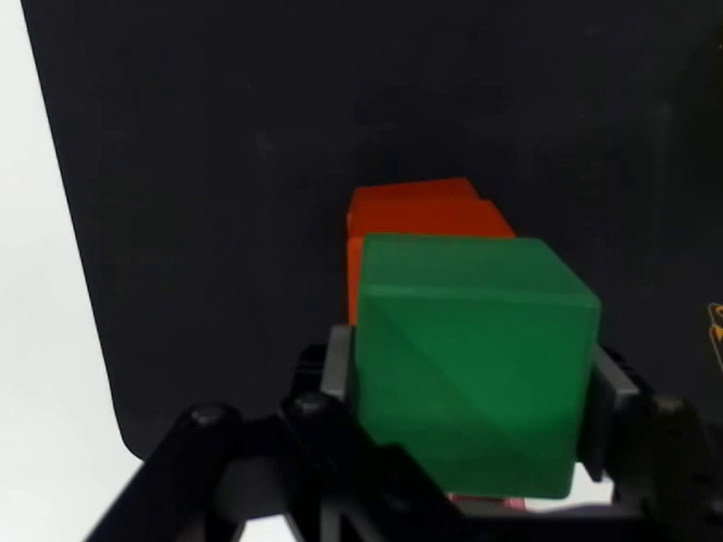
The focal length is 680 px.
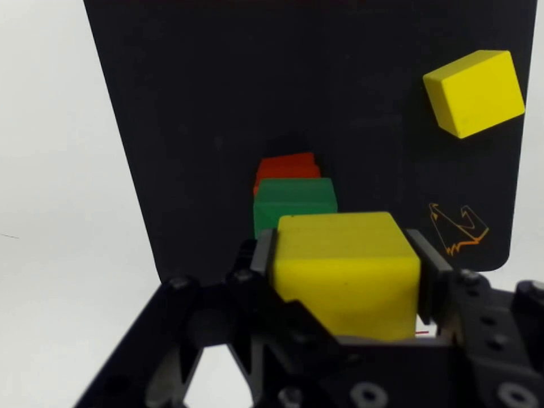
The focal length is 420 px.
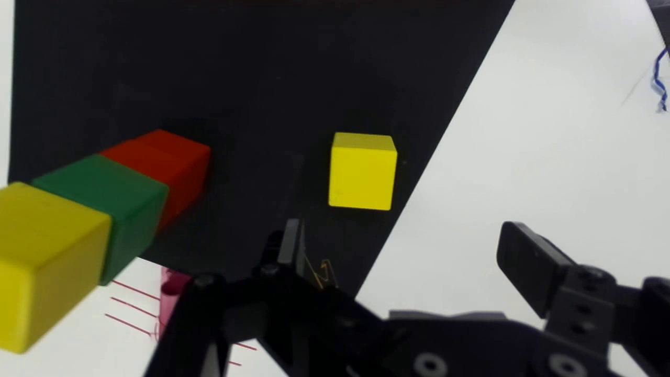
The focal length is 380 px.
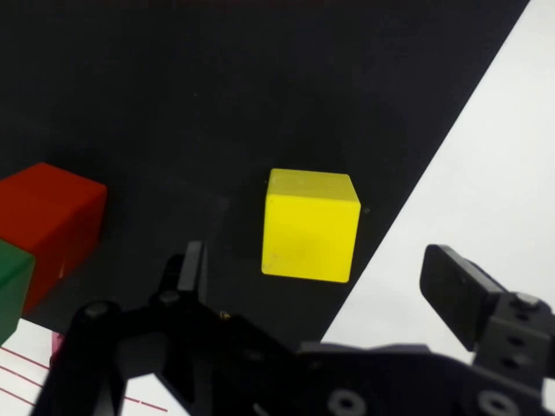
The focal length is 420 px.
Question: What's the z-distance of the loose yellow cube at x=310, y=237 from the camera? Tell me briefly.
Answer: 22.9cm.

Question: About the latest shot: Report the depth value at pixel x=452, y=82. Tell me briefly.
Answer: Maybe 25.5cm.

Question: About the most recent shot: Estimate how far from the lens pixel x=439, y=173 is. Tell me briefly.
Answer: It's about 27.9cm away.

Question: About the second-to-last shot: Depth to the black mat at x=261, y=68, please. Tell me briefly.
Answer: Close to 32.2cm.

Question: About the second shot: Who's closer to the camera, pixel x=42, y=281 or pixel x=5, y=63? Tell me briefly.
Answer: Pixel x=5, y=63, it seems.

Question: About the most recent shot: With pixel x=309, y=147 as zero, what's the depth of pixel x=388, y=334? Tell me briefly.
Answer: by 5.8cm

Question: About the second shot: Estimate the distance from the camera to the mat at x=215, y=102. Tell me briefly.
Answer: About 38.3cm.

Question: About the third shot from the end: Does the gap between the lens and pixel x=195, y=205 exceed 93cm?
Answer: No.

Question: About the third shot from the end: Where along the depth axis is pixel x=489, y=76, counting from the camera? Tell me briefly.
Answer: Looks like 30.3cm.

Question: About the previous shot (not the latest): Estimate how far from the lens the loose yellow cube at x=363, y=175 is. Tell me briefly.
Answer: The depth is 29.0cm.

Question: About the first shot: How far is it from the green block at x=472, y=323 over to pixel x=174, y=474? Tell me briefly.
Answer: Estimated: 7.0cm.

